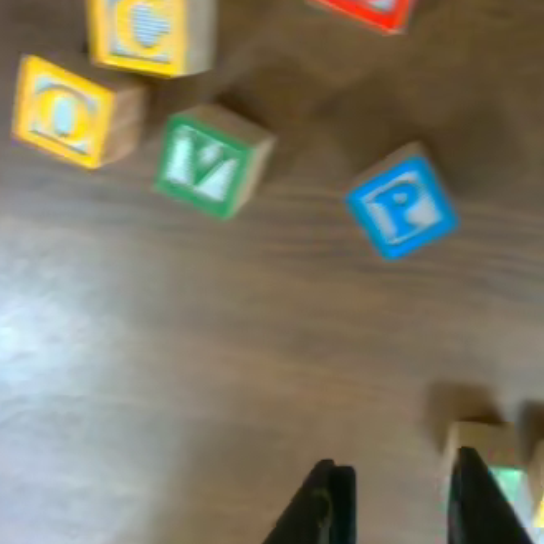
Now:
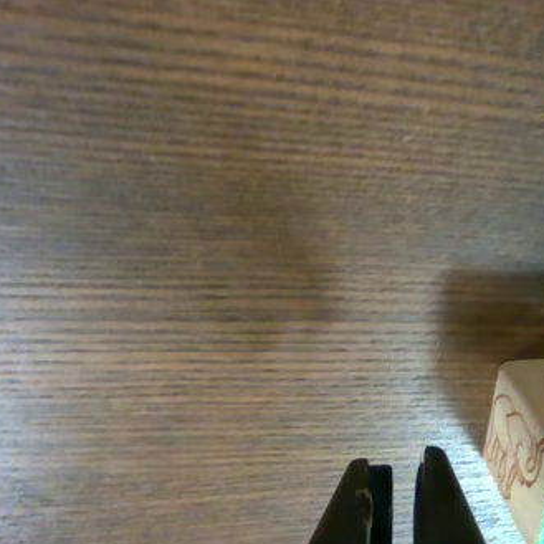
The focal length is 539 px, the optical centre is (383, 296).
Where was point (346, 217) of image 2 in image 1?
[392, 354]
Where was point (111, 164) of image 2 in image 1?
[309, 326]
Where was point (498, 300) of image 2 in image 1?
[454, 395]
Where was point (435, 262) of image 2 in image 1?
[427, 376]
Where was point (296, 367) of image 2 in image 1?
[364, 406]
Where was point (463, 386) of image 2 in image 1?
[434, 429]
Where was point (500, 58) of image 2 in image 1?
[459, 308]
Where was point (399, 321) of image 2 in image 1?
[409, 396]
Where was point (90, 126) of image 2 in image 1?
[304, 313]
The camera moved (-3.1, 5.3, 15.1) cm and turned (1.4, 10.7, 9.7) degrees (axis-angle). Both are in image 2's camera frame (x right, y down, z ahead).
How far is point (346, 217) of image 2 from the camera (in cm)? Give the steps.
In image 1: (392, 354)
Lens distortion: small
Corrected for the turn = (392, 354) rotated by (-1.4, -10.7, -9.7) degrees = (302, 374)
Shift in y = 374 - 217 = 157 px
Pixels from centre = 374 - 296 = 78 px
Depth = (focal length * move down - pixels from centre * move ahead) / shift = (539 * 5.3 - 78 * 15.1) / 157 = (2856.7 - 1177.8) / 157 = 1678.9 / 157 = 10.7 cm
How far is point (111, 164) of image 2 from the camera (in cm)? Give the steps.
In image 1: (309, 326)
Lens distortion: small
Corrected for the turn = (309, 326) rotated by (-1.4, -10.7, -9.7) degrees = (210, 362)
Shift in y = 362 - 164 = 198 px
Pixels from centre = 362 - 296 = 66 px
Depth = (focal length * move down - pixels from centre * move ahead) / shift = (539 * 5.3 - 66 * 15.1) / 198 = (2856.7 - 996.6) / 198 = 1860.1 / 198 = 9.4 cm
